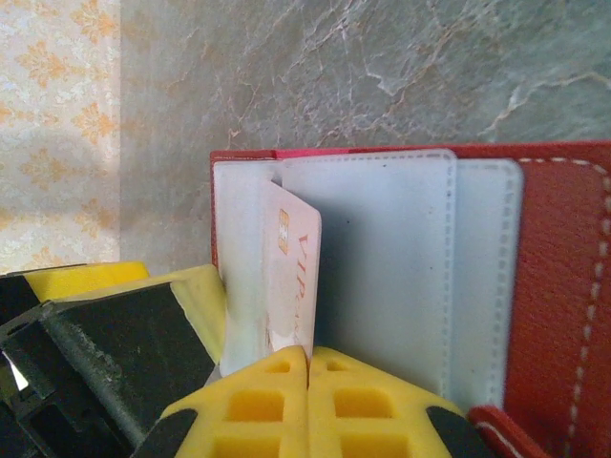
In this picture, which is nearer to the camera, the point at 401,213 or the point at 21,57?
the point at 401,213

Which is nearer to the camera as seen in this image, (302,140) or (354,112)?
(354,112)

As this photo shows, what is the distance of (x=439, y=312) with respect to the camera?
7.2 centimetres

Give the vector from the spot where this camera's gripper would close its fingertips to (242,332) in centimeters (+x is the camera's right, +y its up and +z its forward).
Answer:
(-2.7, -0.7, 5.5)

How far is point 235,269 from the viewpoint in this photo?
151 mm

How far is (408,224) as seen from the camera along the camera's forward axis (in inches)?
3.03

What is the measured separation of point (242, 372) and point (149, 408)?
6.2 centimetres

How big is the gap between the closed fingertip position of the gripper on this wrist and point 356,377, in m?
0.021

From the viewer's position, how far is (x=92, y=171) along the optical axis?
55.7cm

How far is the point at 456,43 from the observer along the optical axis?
74 mm

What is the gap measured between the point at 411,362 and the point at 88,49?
2.084 feet

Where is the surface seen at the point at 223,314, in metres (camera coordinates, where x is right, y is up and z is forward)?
(-0.035, -0.036, 0.152)

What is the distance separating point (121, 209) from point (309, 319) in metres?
0.527

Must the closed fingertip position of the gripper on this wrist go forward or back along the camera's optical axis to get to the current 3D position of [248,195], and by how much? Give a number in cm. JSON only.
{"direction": "forward", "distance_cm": 4.4}

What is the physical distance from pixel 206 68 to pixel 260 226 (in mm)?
121

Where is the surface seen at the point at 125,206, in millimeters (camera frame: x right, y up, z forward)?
(-246, 26, 497)

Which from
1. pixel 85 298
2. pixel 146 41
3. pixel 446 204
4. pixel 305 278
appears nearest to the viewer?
pixel 446 204

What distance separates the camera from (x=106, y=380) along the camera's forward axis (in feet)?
0.361

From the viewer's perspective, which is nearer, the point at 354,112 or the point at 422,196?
the point at 422,196

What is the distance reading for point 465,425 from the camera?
0.059 m

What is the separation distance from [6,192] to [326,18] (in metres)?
0.579

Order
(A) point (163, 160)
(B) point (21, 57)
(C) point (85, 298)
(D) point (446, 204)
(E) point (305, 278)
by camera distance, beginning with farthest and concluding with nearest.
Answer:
(B) point (21, 57)
(A) point (163, 160)
(C) point (85, 298)
(E) point (305, 278)
(D) point (446, 204)

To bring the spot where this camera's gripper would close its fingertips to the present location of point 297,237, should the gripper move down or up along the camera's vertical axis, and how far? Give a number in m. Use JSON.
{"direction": "up", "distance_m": 0.032}

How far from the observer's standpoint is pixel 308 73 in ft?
0.392

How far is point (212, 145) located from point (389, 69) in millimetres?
131

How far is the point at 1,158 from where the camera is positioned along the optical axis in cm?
50.0

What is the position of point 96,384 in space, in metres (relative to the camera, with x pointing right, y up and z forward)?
(-0.063, -0.047, 0.110)
